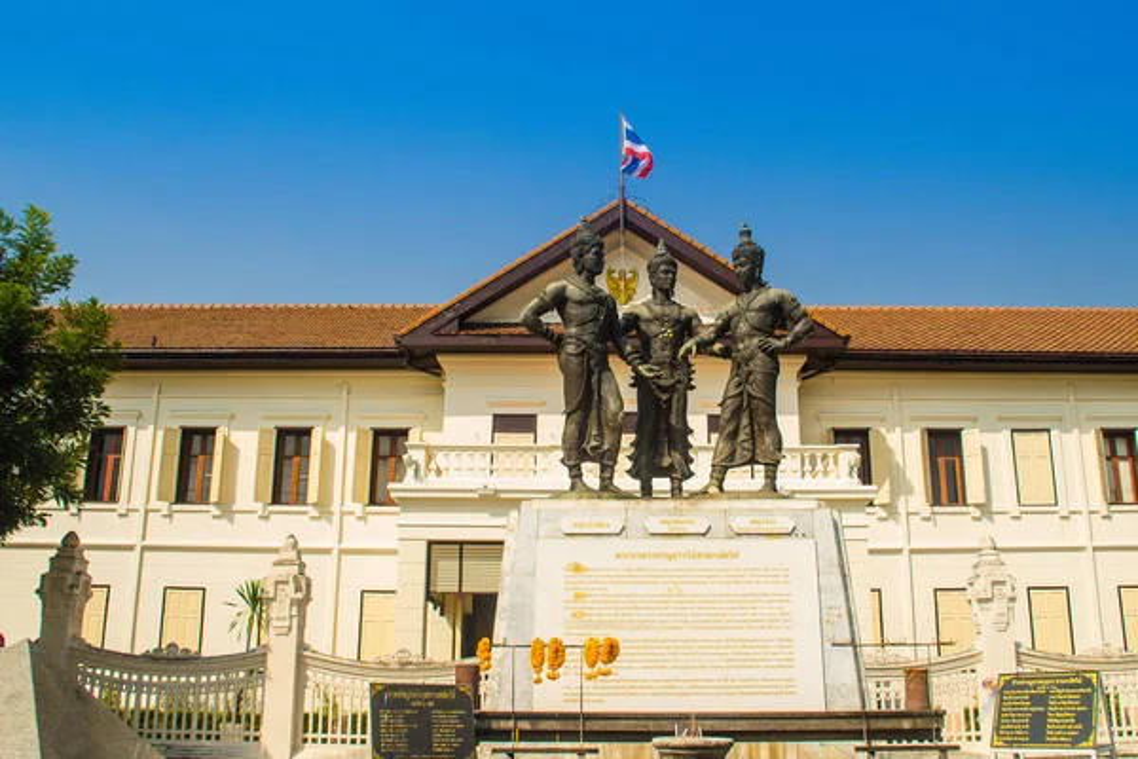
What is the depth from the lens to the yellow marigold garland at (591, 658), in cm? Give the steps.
Edge pixels: (591, 636), (591, 679)
Actual size across the line of sight ~ 31.2 cm
Size in pixels = 679 - 636 = 43 px
Focal length ~ 1040 px
Depth = focal length * actual size / size in pixels = 1040 * 31.2 / 43 = 754.6 cm
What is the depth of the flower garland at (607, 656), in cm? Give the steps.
Edge pixels: (611, 636), (607, 675)
Actual size across the line of sight ~ 29.1 cm
Size in pixels = sqrt((611 - 607)**2 + (675 - 636)**2) = 39 px
Depth = focal length * actual size / size in pixels = 1040 * 29.1 / 39 = 776.0 cm
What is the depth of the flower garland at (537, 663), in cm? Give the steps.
Edge pixels: (537, 637), (537, 683)
Actual size across the line of sight ~ 33.7 cm
Size in pixels = 683 - 637 = 46 px
Depth = focal length * actual size / size in pixels = 1040 * 33.7 / 46 = 761.9 cm
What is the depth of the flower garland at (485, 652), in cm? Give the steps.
Edge pixels: (484, 637), (484, 672)
Actual size across the line of sight ~ 26.0 cm
Size in pixels = 672 - 637 = 35 px
Depth = focal length * actual size / size in pixels = 1040 * 26.0 / 35 = 772.6 cm
